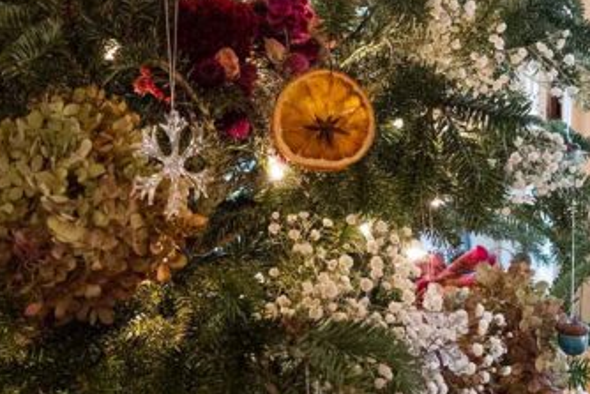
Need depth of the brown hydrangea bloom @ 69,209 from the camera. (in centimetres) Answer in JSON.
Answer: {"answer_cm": 93.9}
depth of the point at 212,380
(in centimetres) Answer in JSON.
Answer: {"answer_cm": 99.6}
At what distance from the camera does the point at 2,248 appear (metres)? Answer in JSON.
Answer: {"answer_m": 0.956}
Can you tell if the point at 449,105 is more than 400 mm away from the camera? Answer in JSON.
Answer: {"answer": true}
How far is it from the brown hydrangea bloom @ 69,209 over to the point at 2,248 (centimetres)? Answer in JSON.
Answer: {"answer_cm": 5.2}
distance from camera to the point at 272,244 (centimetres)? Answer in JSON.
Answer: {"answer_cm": 111.3}
